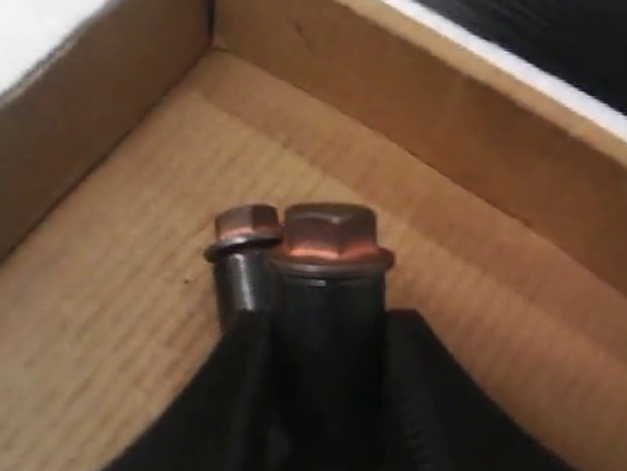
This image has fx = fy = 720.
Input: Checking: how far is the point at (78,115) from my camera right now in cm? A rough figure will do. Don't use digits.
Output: sixteen centimetres
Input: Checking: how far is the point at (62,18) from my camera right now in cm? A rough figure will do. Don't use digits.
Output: nineteen centimetres
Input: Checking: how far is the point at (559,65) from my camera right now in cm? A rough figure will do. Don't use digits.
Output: twenty centimetres
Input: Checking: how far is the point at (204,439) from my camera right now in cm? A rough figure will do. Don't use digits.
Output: eight centimetres
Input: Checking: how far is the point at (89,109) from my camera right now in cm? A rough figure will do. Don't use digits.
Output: seventeen centimetres
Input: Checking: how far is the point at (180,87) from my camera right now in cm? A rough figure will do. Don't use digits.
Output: nineteen centimetres
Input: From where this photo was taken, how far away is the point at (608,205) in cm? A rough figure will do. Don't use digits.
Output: sixteen centimetres
